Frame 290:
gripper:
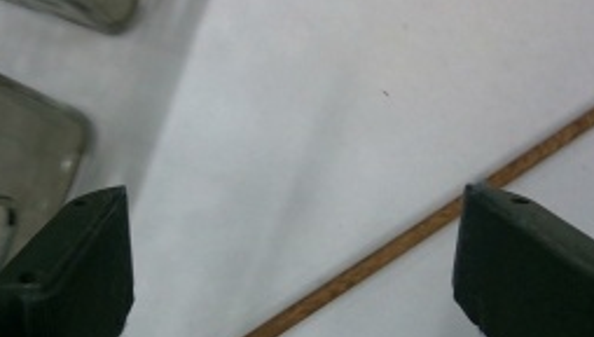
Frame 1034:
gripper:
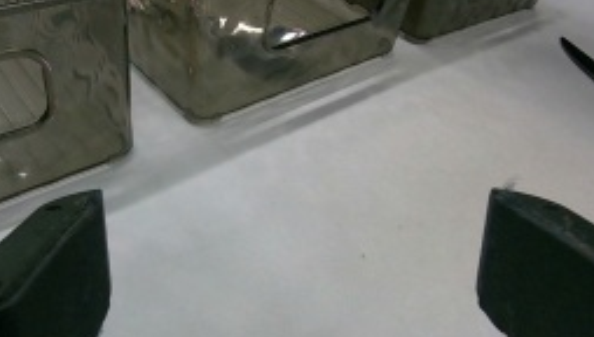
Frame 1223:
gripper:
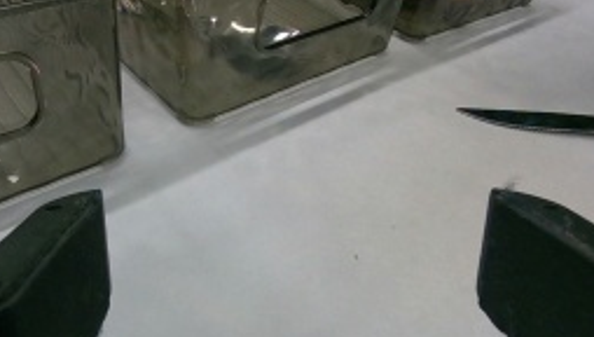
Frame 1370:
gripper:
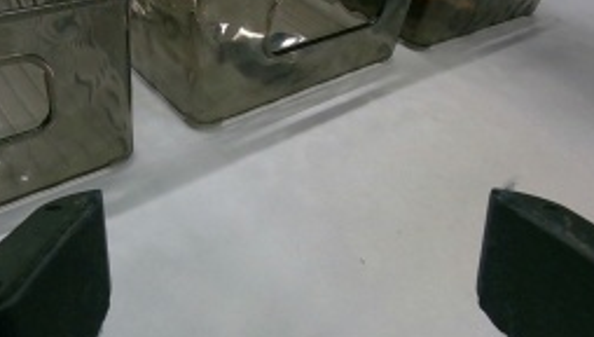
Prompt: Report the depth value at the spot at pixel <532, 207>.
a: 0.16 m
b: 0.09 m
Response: b

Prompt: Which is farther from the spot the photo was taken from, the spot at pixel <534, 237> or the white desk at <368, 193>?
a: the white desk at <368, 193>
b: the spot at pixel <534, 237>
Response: a

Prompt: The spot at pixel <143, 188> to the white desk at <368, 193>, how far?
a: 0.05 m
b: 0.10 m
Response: b

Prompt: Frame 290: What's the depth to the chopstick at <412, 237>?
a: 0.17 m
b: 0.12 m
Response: a

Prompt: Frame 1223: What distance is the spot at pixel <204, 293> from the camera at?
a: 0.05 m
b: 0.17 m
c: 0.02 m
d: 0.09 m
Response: b

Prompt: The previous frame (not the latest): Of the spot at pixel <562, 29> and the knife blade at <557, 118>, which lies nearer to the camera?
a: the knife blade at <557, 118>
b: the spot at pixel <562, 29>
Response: a

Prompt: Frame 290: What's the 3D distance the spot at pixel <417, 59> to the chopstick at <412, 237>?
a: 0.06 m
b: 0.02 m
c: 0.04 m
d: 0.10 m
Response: a

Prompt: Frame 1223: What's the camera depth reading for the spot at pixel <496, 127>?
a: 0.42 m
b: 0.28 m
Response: b

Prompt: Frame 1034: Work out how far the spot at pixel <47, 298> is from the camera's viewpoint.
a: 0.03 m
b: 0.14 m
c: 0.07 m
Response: c

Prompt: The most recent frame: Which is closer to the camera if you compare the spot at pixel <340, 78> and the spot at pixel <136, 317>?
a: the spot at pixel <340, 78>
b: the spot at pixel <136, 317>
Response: b

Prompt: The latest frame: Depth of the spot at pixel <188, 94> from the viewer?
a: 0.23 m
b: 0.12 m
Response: a

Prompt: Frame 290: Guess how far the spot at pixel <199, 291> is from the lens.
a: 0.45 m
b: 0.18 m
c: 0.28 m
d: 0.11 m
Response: b

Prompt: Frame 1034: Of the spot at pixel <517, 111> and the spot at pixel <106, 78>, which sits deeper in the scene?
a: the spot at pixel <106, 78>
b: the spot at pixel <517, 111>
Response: b

